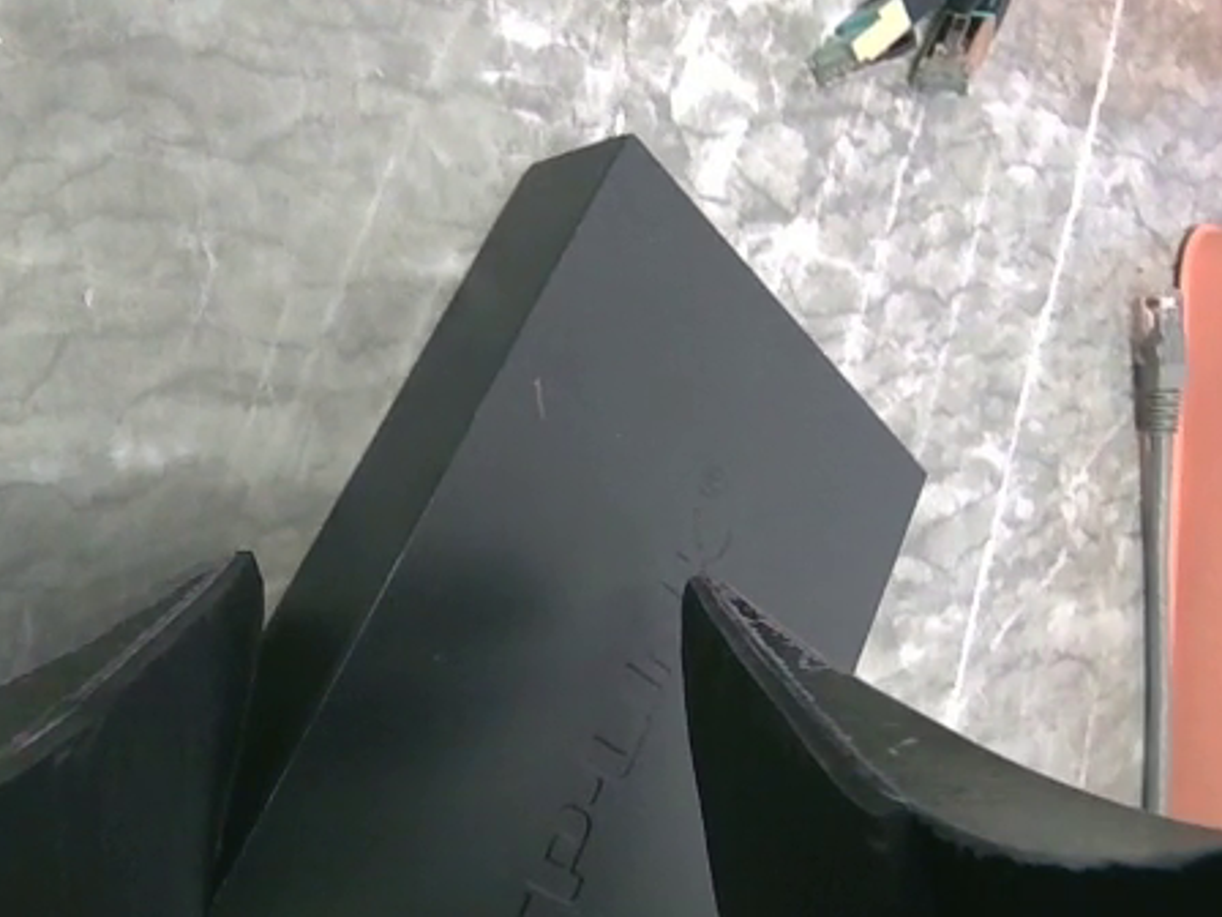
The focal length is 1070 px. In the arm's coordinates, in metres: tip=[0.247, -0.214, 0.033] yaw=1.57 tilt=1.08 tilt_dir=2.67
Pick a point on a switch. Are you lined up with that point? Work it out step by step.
Switch: pixel (601, 629)
Where the gripper would land if it went straight down: (472, 597)
Error right in the image ≈ 0.023 m
Error up in the image ≈ -0.006 m
Image right, in the arm's axes = (cos(yaw), sin(yaw)) = (cos(1.57), sin(1.57)) = (0.001, 1.000)
Image up, in the arm's axes = (-sin(yaw), cos(yaw)) = (-1.000, 0.001)
Move = error right · image right + error up · image up = 0.023 · (0.001, 1.000) + (-0.006) · (-1.000, 0.001) = (0.006, 0.023) m
Goal = tip + move = (0.247, -0.214) + (0.006, 0.023) = (0.253, -0.191) m
Length of the move = √(0.006² + 0.023²) = 0.024 m
Lined up (within 0.02 m)? 0.024 ≥ 0.02, so no
